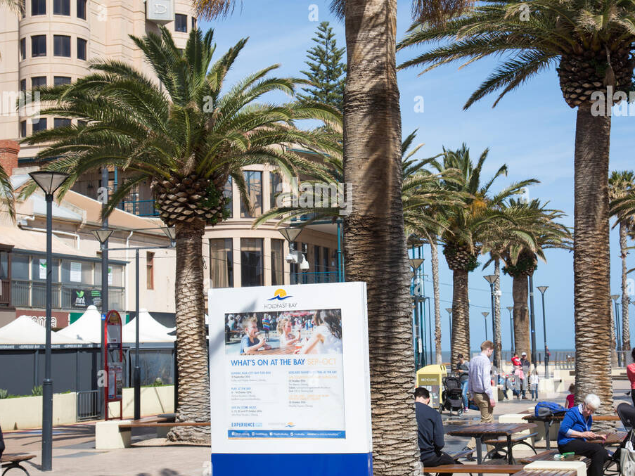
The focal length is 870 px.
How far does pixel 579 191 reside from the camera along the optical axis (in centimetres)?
1635

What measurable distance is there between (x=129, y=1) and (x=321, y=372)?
196 ft

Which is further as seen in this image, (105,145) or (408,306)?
(105,145)

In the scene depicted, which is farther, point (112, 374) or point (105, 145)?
point (112, 374)

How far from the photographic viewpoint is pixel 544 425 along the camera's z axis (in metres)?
16.6

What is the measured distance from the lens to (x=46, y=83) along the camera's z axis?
2162 inches

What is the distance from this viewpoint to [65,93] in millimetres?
19121

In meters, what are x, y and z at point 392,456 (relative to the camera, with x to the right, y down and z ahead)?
(0.77, 2.25, 9.01)

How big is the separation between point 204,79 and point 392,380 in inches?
512

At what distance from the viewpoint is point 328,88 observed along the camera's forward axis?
63023 millimetres

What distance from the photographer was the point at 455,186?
35189 millimetres

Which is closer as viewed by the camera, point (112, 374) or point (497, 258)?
point (112, 374)

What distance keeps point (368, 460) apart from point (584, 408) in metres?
5.96

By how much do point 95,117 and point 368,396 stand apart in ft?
43.9

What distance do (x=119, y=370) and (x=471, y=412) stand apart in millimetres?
11060

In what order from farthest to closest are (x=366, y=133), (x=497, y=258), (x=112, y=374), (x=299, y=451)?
(x=497, y=258), (x=112, y=374), (x=366, y=133), (x=299, y=451)

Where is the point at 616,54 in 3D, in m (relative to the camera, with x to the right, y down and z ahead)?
(5.58, -3.43, 16.28)

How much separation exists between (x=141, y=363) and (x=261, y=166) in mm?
19009

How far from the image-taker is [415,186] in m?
30.0

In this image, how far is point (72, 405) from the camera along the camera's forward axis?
29.0 m

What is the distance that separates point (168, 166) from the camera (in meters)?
20.0

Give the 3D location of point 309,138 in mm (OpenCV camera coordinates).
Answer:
(-182, -2331, 20493)

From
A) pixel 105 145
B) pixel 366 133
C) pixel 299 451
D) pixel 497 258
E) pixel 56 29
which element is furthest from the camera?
pixel 56 29
